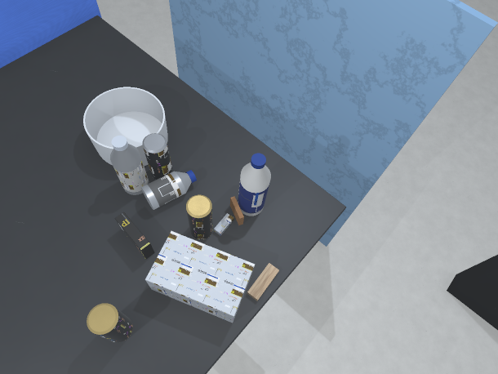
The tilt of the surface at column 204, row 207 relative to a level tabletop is 1 degree.
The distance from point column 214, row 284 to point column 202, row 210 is 0.151 m.
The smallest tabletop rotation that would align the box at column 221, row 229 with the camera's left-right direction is 54 degrees.
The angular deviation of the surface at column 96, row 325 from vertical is 89 degrees.
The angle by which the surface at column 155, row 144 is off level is 0 degrees.
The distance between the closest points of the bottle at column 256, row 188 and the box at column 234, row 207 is 0.006 m.
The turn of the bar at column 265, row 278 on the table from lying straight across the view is 53 degrees.
